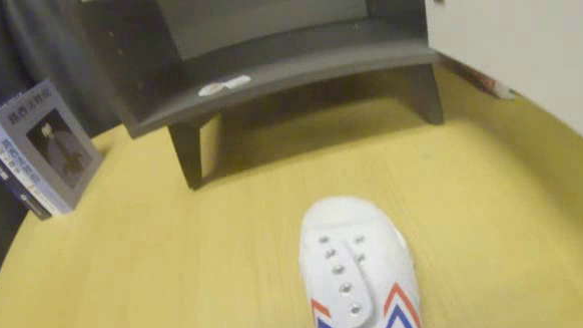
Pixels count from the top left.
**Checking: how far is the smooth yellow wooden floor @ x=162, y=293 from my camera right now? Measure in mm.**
~296 millimetres.

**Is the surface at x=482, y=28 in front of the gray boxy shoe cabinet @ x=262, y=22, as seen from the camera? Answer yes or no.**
Yes.

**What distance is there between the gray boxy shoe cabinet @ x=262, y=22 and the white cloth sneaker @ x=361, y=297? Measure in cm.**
~52.3 centimetres.

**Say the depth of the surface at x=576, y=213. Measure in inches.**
~9.9 inches.

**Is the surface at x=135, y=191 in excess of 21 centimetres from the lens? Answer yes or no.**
Yes.

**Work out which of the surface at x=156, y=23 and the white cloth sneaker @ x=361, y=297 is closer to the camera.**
The white cloth sneaker @ x=361, y=297.

